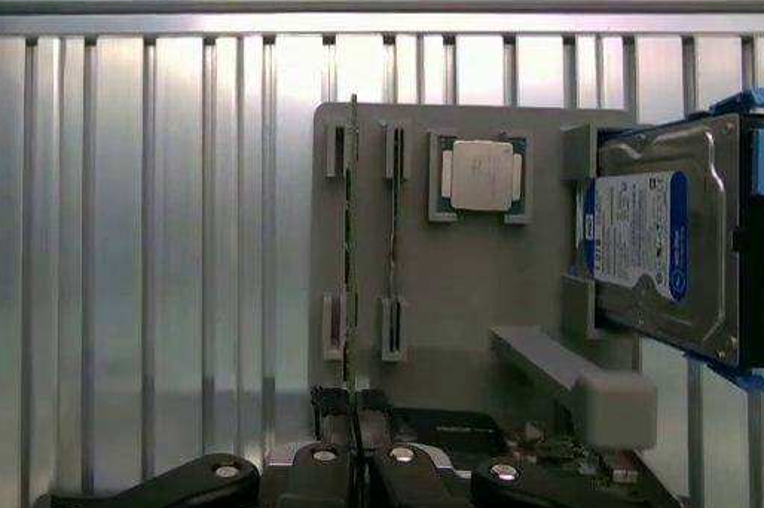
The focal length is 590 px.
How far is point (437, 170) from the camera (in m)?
0.369
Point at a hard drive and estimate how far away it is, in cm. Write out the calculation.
Pixel: (681, 244)
Edges: (682, 349), (684, 120)
Apparent span = sqrt((684 - 682)**2 + (349 - 120)**2) = 229 px
Actual span ~ 10.3 cm
Depth = focal length * actual span / apparent span = 590 * 10.3 / 229 = 26.5 cm
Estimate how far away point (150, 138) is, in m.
0.389
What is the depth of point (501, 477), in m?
0.099
